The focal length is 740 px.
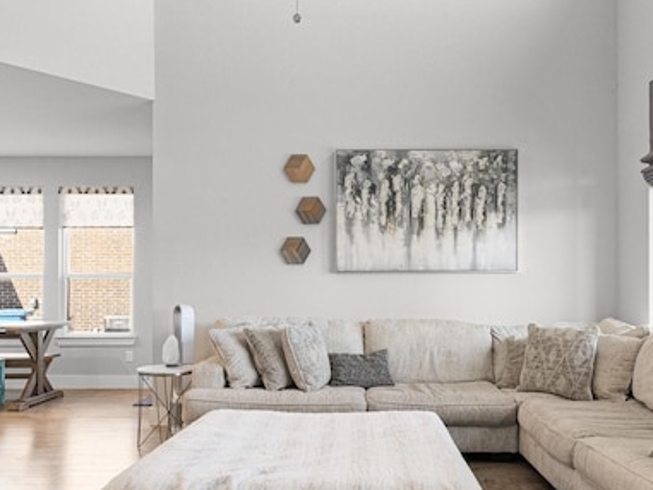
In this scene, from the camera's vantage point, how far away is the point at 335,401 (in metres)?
4.50

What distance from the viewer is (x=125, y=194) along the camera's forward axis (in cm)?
829

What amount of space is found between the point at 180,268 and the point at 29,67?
1.72 m

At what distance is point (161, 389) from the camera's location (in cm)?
601

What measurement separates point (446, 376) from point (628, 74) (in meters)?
2.62

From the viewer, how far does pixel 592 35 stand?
5.73 m

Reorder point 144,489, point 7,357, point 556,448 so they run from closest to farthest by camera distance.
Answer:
point 144,489
point 556,448
point 7,357

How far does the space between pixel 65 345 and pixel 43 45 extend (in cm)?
386

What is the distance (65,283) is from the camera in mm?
8260

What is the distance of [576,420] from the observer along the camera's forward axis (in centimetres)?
355

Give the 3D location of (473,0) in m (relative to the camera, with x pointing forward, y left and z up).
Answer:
(5.75, -1.14, 1.87)

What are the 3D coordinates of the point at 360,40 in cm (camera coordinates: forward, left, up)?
(577, -27, 156)

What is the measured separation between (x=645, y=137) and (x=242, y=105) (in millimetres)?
2969

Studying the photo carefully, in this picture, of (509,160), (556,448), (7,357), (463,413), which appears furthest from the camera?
(7,357)

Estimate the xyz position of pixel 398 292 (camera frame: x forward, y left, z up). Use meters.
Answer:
(5.66, -0.56, -0.36)

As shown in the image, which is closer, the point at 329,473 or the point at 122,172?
the point at 329,473

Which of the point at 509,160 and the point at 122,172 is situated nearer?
the point at 509,160

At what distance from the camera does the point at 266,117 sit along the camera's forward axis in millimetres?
5781

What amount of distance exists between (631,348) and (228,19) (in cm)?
379

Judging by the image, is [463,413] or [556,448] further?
[463,413]

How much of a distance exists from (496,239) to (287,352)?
1925mm

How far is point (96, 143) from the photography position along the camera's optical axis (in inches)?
296

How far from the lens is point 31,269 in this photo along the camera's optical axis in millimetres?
8336
